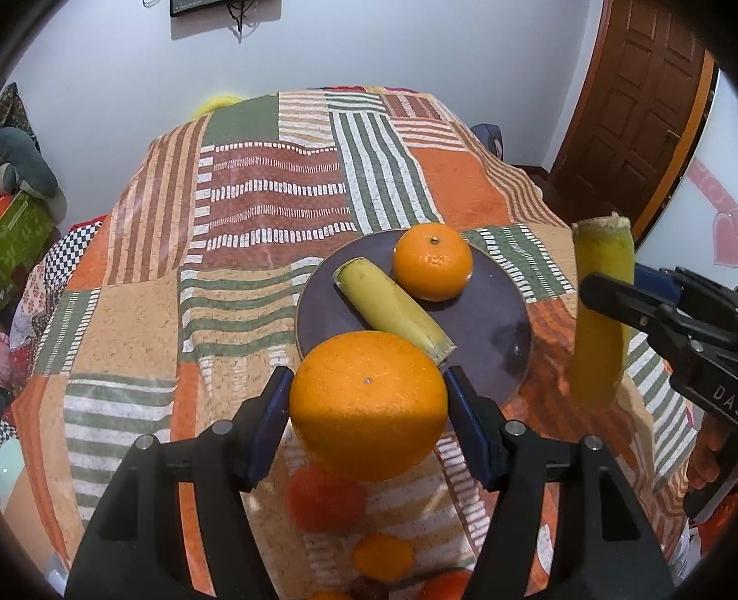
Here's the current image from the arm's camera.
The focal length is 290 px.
[request] Tell me: pixel column 378, row 283 or pixel column 451, row 95, which is nearer the camera?
[reply] Pixel column 378, row 283 sits closer.
[request] Tell me the distance between the camera and the smaller orange @ column 432, row 261.
[reply] Approximately 21.0 centimetres.
[request] Find the distance between the dark round plate @ column 490, row 323 and the camera.
[reply] It's 22.7 centimetres away.
[request] Is pixel column 512, row 393 or is pixel column 289, row 123 the farther one from the camera?
[reply] Pixel column 289, row 123 is further.
[request] Pixel column 596, row 414 from the dark round plate @ column 490, row 323, distance?
[reply] ~13.4 centimetres
[request] Check whether pixel column 596, row 414 lies at a greater depth than pixel column 254, row 234.
[reply] No.
[request] Guess how far pixel column 526, row 165 is from the lens.
[reply] Estimated at 169.8 centimetres.
